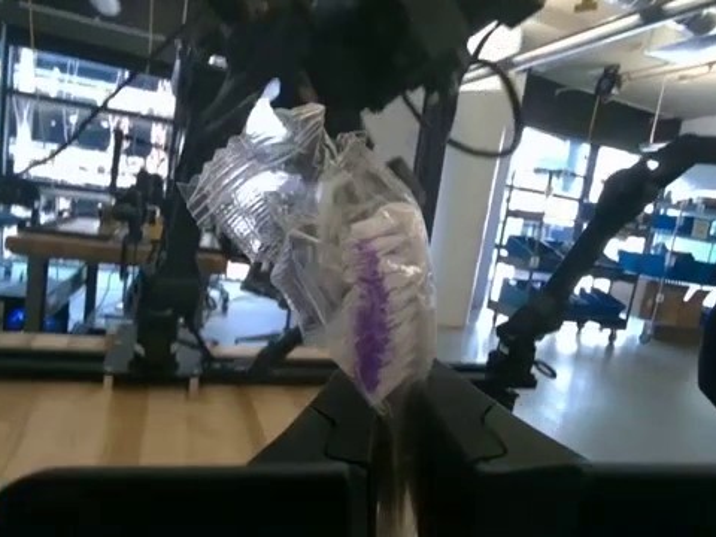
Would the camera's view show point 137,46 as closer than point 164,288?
No

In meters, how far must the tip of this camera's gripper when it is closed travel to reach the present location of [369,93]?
0.211

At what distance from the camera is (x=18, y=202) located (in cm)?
333.0

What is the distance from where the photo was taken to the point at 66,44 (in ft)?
12.421

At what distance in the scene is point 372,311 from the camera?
0.272 feet

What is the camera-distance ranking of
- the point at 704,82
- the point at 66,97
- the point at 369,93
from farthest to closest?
the point at 704,82 > the point at 66,97 > the point at 369,93

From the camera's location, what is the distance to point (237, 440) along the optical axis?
20.89 inches

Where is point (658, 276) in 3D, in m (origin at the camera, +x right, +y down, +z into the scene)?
(3.143, 0.087, 5.110)

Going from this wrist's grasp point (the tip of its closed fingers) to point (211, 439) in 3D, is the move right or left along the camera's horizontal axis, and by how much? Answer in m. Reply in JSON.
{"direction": "left", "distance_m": 0.168}

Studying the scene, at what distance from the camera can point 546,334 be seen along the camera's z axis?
842mm

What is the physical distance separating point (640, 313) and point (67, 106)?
19.059 ft

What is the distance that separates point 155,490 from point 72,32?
15.714 ft

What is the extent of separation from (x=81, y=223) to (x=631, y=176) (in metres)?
2.108

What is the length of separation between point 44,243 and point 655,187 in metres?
1.831

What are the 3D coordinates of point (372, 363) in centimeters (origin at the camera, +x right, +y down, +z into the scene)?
(0.2, 1.6, 8.2)

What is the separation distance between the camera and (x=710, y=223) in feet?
16.229

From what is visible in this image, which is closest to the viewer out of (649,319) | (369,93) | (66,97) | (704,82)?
(369,93)

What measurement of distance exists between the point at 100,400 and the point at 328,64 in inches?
19.61

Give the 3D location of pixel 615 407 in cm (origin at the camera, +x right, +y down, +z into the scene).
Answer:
(180.5, 98.1, 341.4)

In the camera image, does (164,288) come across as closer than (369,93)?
No

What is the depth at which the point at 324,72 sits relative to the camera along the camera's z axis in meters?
0.273

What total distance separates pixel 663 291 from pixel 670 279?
0.471 feet

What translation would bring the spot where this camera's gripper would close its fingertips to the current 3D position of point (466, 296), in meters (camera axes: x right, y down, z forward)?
(1.033, 0.247, 4.595)

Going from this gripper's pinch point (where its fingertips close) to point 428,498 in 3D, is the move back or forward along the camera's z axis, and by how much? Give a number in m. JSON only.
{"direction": "back", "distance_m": 0.033}

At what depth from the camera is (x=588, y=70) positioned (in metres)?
5.084

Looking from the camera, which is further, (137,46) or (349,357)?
(137,46)

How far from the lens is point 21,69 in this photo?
3720 millimetres
